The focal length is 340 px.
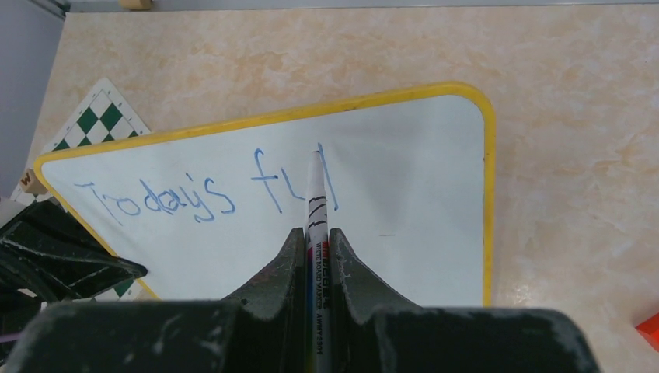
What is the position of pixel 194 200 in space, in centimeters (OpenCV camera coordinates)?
(-10.5, 0.9, 26.0)

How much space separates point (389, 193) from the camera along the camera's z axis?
0.22 metres

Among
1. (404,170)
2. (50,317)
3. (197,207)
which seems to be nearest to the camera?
(50,317)

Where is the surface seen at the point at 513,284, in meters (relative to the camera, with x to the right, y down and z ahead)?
(0.190, 0.099, 0.345)

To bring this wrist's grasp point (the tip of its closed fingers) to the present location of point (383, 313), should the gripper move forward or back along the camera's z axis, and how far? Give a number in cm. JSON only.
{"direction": "back", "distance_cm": 11.5}

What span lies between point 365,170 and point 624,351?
1.041 ft

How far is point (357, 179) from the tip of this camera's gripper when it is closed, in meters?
0.08

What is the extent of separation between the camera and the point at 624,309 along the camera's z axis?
1.033 feet

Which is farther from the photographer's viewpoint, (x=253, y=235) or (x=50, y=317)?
(x=253, y=235)

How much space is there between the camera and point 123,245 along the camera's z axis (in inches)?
12.68

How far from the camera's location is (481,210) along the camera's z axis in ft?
0.70

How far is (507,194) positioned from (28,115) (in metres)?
0.83

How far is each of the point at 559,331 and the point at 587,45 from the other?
0.44 m

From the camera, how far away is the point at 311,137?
202 millimetres

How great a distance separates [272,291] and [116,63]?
0.65 meters

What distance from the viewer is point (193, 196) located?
25.7 centimetres

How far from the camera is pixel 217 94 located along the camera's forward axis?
0.49 metres

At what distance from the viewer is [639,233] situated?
319 mm

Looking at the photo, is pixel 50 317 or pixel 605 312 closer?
pixel 50 317

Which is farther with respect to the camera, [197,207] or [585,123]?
[585,123]

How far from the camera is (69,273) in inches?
13.22

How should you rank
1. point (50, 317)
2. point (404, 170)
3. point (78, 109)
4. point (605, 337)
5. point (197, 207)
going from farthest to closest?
1. point (78, 109)
2. point (605, 337)
3. point (197, 207)
4. point (404, 170)
5. point (50, 317)

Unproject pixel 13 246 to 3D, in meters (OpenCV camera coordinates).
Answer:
(-0.292, 0.053, 0.306)

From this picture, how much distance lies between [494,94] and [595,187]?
0.459ft

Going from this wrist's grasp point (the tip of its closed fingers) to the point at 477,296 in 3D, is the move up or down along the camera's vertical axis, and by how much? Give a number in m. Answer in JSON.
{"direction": "down", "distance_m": 0.066}

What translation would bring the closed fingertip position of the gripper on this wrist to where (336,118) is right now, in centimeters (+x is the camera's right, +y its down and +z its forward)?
(0.7, -6.0, 4.1)

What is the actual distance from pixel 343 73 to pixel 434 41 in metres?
0.12
